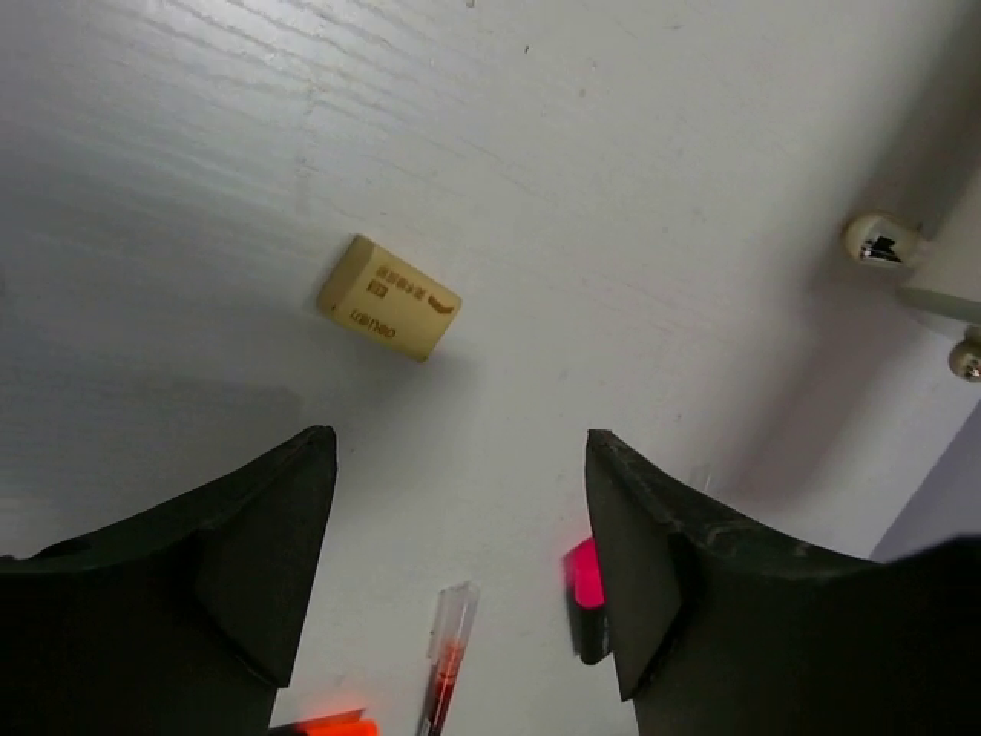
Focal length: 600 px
Which is closest to the camera between the pink highlighter and the tan eraser?
=> That would be the tan eraser.
Please estimate the real-world length of the tan eraser, taking its longest visible dimension. (Unit: cm)
=> 3.4 centimeters end to end.
Set the gripper width for the tan eraser: how wide is it? (Unit: cm)
=> Best guess: 2.1 centimeters.
From this vantage point, how far off is the red pen at (x=457, y=601)? (Unit: cm)
=> 25.4 centimeters.
